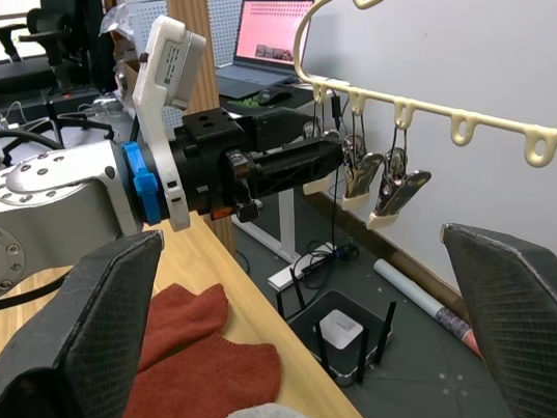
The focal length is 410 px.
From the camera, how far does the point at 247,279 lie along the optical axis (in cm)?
46.8

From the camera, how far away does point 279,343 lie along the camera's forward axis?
392 mm

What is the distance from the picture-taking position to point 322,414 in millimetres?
338

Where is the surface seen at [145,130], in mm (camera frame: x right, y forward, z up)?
(-73, 221, 43)

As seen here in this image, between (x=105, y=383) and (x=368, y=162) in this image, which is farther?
(x=368, y=162)

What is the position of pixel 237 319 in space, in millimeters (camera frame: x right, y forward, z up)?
(-42, 418, -113)

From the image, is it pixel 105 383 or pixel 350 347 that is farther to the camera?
pixel 350 347

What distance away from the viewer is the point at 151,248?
0.323 ft

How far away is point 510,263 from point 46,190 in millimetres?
198

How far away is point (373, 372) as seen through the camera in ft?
3.725

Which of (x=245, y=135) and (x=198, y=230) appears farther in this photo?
(x=198, y=230)

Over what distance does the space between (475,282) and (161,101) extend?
179 mm

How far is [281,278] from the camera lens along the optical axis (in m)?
1.392

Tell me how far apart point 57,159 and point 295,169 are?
0.440 feet

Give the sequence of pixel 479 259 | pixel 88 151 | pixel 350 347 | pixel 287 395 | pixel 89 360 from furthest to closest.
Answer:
pixel 350 347 → pixel 287 395 → pixel 88 151 → pixel 479 259 → pixel 89 360

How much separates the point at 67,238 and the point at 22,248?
2.1cm

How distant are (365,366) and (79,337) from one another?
119.8 cm

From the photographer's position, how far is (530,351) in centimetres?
7.3

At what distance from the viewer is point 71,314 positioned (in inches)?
2.54

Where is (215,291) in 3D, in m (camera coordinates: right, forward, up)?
(-0.067, 0.433, -0.088)

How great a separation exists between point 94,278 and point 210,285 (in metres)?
0.397

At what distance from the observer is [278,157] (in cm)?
24.5

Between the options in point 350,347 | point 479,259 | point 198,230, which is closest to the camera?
point 479,259
